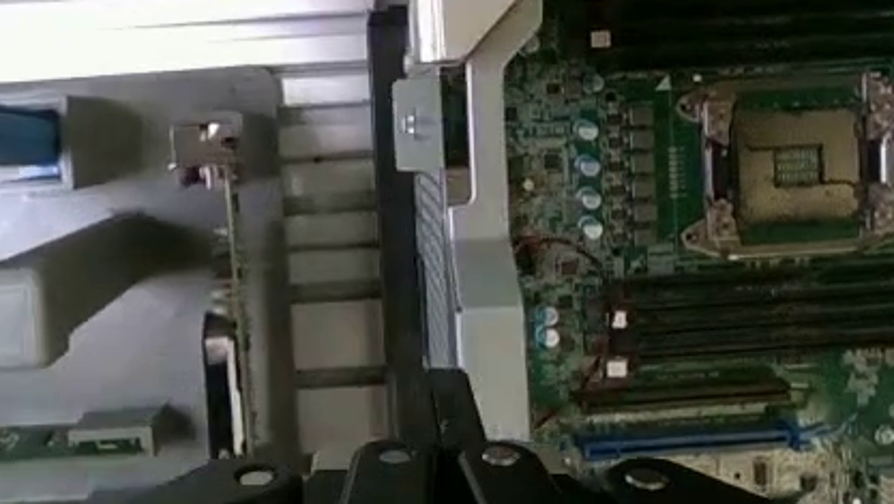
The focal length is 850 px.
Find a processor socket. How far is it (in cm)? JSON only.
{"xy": [798, 151], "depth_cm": 36.1}
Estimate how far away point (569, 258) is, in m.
0.363
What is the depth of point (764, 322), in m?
0.364
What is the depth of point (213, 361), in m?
0.301
